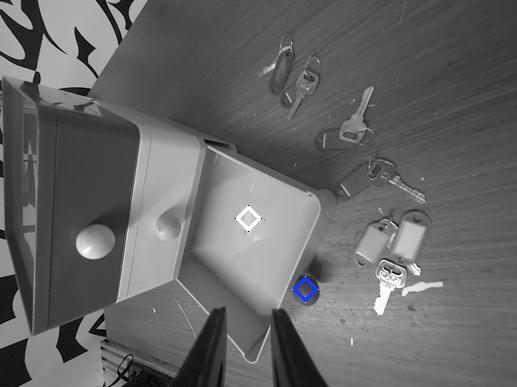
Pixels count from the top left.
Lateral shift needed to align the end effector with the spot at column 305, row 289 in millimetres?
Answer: right 53mm
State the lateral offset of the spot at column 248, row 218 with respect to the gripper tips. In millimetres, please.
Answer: left 10mm
